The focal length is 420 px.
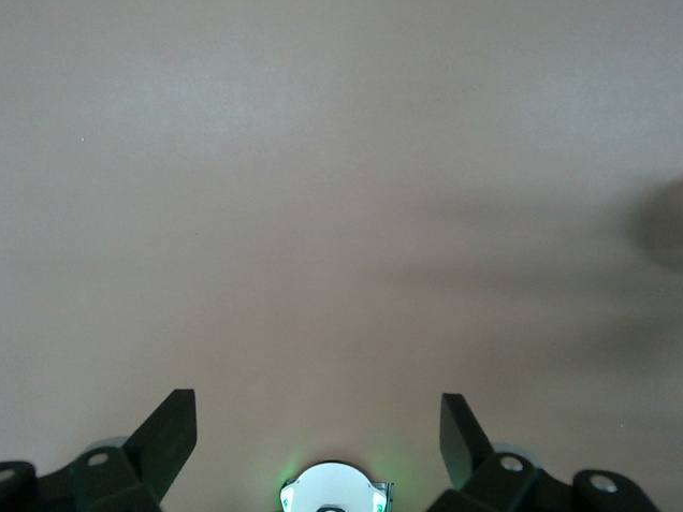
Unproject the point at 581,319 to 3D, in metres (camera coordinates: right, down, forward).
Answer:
(0.376, 0.099, 0.643)

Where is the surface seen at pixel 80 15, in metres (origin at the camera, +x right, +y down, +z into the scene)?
(-0.353, -0.325, 0.563)

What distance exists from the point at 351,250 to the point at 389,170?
0.13 metres

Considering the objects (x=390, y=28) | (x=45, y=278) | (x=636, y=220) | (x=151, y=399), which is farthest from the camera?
(x=151, y=399)

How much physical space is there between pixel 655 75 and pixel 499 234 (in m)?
0.29

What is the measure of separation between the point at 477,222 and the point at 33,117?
2.164ft

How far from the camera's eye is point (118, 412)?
71.5cm

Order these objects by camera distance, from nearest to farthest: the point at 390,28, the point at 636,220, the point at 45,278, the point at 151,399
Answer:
the point at 390,28, the point at 636,220, the point at 45,278, the point at 151,399

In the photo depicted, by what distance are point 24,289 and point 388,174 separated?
1.977 ft

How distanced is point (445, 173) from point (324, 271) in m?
0.23

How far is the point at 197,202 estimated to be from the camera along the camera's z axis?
2.034 feet

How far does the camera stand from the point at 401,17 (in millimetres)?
550

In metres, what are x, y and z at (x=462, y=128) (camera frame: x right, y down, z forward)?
(0.169, -0.179, 0.581)

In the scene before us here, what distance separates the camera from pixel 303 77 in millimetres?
573

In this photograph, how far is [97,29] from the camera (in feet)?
1.86

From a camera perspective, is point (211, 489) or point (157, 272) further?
point (211, 489)

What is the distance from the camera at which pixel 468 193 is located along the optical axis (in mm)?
603

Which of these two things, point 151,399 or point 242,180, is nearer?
point 242,180

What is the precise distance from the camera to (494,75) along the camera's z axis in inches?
22.17

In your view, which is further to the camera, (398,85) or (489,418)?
(489,418)

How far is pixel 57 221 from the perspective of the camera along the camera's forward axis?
63.4 cm

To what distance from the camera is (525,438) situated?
2.291 ft

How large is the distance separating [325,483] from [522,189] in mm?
566
